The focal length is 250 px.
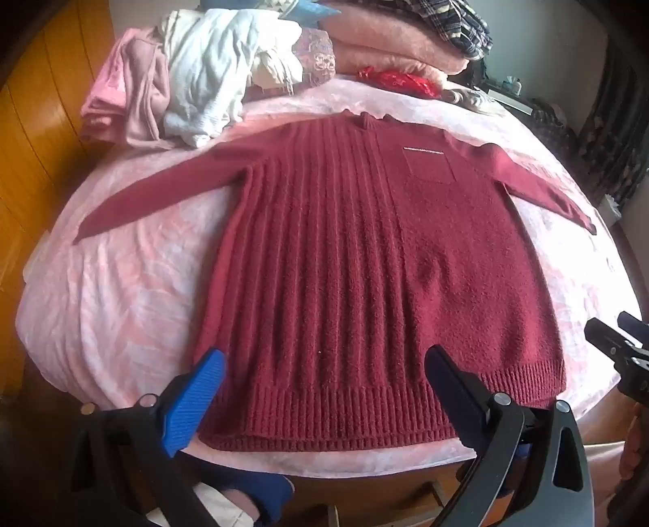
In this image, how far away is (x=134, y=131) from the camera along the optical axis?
1.318 ft

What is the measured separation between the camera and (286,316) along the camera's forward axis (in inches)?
9.91

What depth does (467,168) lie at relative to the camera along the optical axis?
390mm

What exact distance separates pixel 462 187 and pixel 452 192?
0.030 metres

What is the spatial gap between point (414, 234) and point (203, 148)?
47.7 centimetres

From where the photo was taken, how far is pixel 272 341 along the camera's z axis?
0.788 feet

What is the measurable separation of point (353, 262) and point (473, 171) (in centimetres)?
32.9

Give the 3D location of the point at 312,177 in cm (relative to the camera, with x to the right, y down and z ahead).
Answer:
(-1.6, -14.9, 36.0)

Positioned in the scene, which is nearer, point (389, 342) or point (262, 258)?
point (389, 342)

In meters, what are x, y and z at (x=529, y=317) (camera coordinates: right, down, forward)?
(0.270, 0.055, 0.241)

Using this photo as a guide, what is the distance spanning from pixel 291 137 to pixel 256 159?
0.093 metres

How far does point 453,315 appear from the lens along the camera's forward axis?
0.255m

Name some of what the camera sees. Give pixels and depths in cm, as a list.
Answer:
- bed [122, 292]: 27.4 cm

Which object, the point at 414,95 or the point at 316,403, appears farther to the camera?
the point at 414,95

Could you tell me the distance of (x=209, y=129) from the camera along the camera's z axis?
0.443m

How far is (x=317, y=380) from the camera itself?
21.8 cm

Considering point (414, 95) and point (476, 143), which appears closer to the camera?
point (476, 143)

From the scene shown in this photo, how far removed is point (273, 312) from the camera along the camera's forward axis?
0.842ft
